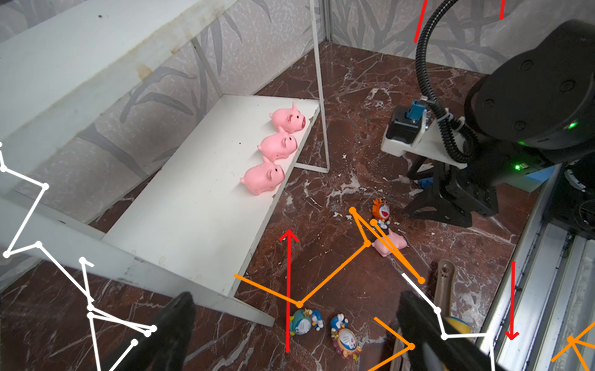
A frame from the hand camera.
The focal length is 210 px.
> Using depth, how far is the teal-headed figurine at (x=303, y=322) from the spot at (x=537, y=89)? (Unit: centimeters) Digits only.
32.1
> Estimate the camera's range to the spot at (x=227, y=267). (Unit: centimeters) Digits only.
21.0
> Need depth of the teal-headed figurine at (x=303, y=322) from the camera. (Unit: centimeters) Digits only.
29.0
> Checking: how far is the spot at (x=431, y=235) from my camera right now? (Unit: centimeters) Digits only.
34.4
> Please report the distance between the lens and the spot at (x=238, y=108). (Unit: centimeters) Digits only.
36.6
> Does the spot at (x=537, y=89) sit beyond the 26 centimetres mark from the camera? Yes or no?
no
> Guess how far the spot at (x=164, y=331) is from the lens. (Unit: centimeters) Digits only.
7.5
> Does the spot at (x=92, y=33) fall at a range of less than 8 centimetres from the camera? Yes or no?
no
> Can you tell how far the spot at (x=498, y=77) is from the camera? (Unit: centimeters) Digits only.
15.7
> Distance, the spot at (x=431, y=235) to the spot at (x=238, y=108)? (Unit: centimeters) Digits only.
38.4
